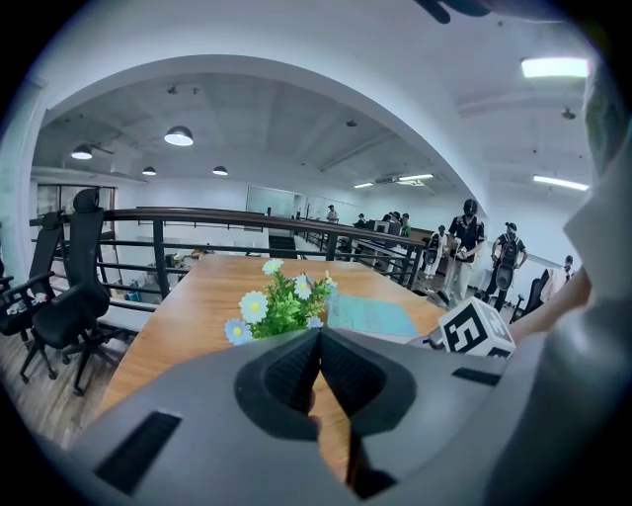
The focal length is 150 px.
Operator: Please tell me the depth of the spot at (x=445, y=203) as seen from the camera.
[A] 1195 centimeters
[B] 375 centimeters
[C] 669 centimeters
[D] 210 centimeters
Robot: B
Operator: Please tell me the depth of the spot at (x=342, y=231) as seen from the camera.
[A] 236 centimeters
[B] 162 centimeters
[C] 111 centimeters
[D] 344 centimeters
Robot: C
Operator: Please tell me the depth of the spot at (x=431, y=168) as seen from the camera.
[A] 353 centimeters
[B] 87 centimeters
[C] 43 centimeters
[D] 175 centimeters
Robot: A
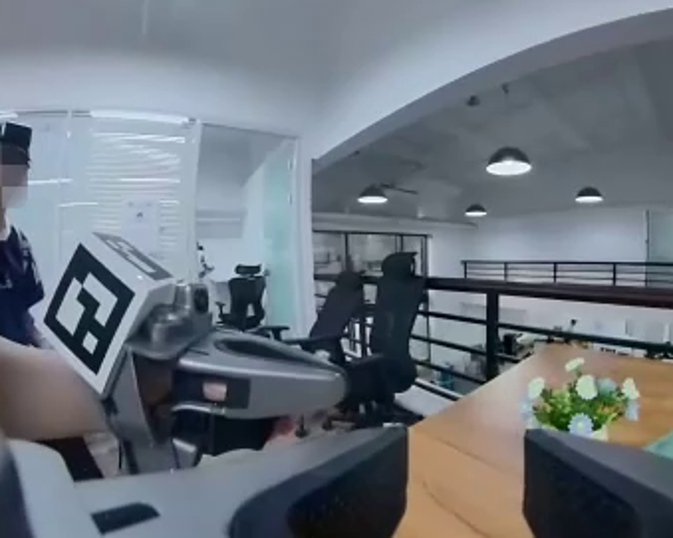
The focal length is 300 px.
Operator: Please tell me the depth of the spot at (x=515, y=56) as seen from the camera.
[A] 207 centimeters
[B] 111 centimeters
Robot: B
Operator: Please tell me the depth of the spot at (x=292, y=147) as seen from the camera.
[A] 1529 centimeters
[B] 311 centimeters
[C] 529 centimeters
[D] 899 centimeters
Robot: B
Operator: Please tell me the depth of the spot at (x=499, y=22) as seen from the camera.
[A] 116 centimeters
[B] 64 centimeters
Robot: A
